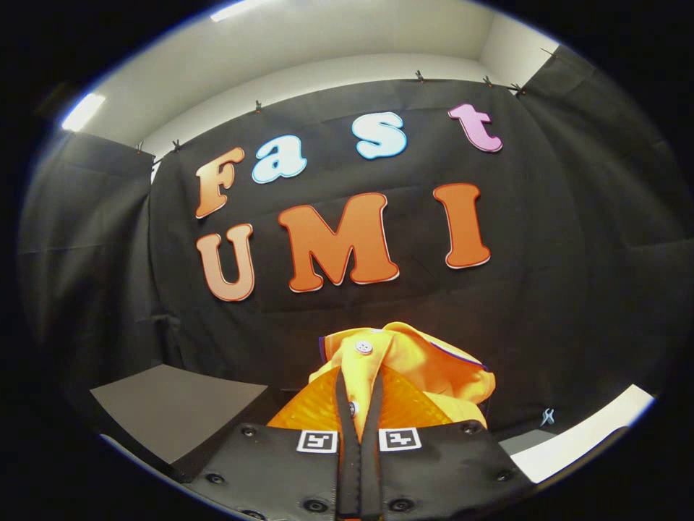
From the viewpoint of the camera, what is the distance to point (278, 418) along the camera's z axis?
73 millimetres

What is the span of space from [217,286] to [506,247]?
1.132 m

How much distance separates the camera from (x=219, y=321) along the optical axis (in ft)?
2.837

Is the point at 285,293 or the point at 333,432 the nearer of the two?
the point at 333,432

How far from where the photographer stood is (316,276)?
2.565 feet

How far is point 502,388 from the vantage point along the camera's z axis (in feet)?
2.229

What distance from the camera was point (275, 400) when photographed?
0.385 m

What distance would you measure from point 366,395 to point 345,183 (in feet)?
2.573

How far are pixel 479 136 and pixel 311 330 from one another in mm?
1086

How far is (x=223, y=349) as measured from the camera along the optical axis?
0.865m

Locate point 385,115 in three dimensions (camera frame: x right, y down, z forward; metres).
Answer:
(0.147, -0.683, 0.765)

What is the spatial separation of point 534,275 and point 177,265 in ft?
5.052

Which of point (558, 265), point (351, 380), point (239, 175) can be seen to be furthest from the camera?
point (239, 175)

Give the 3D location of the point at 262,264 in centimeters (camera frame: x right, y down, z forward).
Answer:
(-31.4, 1.6, 82.3)

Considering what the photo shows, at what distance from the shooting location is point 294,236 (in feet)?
2.624

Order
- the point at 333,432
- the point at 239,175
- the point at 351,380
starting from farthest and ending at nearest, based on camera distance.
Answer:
the point at 239,175 > the point at 351,380 > the point at 333,432

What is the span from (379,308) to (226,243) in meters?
0.663

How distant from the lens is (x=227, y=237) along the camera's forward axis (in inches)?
33.80

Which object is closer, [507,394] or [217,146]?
[507,394]

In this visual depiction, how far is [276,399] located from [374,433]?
447mm

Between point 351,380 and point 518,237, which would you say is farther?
point 518,237

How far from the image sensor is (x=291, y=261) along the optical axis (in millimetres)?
801

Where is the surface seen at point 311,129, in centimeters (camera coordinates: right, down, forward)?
(-15.5, -62.5, 82.1)
